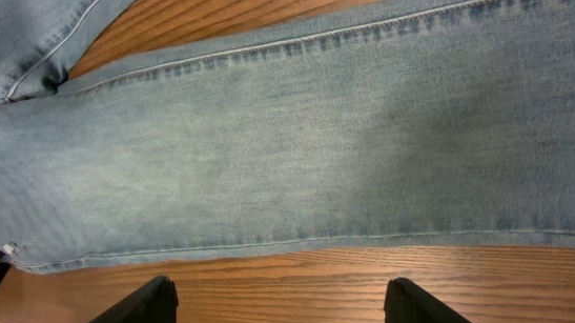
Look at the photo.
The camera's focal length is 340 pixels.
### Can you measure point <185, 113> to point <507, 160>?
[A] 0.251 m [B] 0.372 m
A

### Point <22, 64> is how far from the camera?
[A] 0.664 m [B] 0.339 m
B

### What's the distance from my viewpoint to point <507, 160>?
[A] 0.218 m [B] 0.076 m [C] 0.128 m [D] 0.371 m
A

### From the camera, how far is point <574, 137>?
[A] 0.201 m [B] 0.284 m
A

